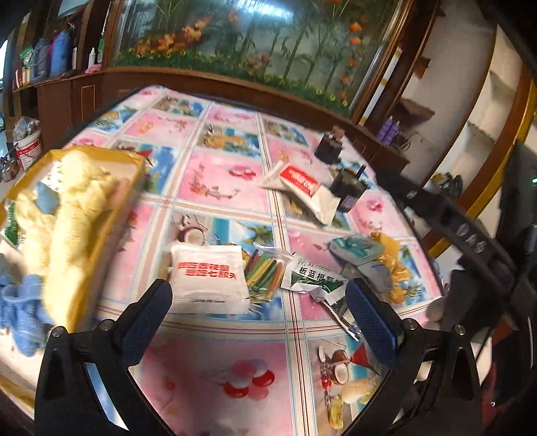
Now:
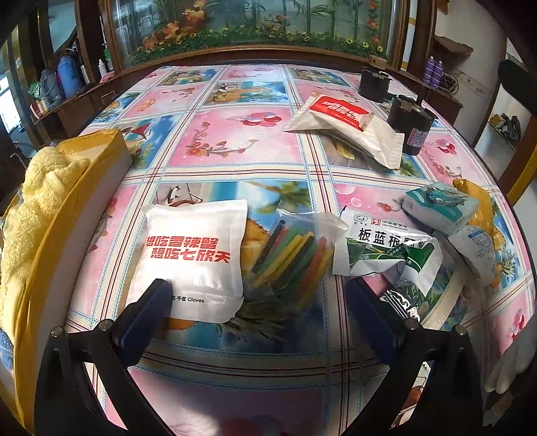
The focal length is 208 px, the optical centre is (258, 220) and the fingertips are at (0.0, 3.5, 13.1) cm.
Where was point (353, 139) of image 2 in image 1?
[304, 201]
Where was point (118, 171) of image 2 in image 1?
[137, 190]
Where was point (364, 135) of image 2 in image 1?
[311, 200]
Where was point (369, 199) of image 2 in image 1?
[308, 241]
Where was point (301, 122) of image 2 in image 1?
[271, 183]
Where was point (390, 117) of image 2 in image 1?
[333, 185]
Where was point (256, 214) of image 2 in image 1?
[241, 243]
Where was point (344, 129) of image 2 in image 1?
[299, 194]
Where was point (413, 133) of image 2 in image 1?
[347, 198]
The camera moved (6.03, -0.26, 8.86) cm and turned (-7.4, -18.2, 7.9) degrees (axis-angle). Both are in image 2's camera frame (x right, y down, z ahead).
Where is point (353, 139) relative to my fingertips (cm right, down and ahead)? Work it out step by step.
Match in image 1: (304, 201)
Lens distortion: too large to triangulate
Estimated depth ≈ 16.9 cm
Right of the camera ≈ 8.9 cm
Down from the camera ≈ -7.6 cm
From the fingertips = (right, down, depth) - fingertips = (8.9, -7.6, 16.9) - (0.0, 3.5, 13.1) = (8.9, -11.1, 3.8) cm
Between the fingers? no
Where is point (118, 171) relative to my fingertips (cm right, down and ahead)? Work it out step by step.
Match in image 1: (137, 190)
Lens distortion: too large to triangulate
Estimated depth ≈ 16.7 cm
Right of the camera ≈ -13.7 cm
Down from the camera ≈ -4.8 cm
From the fingertips = (right, down, depth) - fingertips = (-13.7, -4.8, 16.7) - (0.0, 3.5, 13.1) = (-13.7, -8.3, 3.6) cm
Between the fingers? no
